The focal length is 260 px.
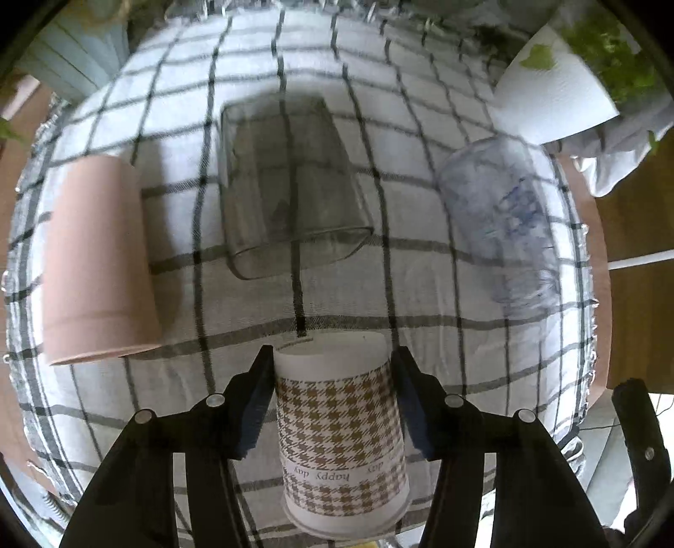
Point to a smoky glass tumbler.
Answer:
(286, 186)

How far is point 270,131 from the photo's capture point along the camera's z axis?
10.0 cm

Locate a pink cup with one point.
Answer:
(97, 270)

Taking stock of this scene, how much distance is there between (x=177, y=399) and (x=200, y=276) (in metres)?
0.080

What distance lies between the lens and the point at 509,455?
0.169ft

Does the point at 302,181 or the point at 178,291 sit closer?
the point at 302,181

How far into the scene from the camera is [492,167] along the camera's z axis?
12.3 centimetres

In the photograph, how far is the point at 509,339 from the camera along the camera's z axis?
0.187 meters

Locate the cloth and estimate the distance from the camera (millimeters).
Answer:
(421,295), 170 millimeters

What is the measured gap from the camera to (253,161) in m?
0.097

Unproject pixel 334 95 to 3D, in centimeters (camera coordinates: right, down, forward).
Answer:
(0.0, -15.7, 17.2)

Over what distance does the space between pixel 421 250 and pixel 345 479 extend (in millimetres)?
148

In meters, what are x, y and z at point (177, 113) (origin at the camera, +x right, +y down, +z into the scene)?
(-0.124, -0.136, 0.142)

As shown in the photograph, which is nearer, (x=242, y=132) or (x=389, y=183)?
(x=242, y=132)

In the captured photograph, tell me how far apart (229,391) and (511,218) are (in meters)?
0.169

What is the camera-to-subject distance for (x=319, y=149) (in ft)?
0.344

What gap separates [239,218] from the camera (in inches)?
3.63

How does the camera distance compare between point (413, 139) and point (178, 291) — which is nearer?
point (178, 291)

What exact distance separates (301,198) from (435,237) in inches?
4.65

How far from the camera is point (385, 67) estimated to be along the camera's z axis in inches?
7.43

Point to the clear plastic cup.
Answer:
[501,224]
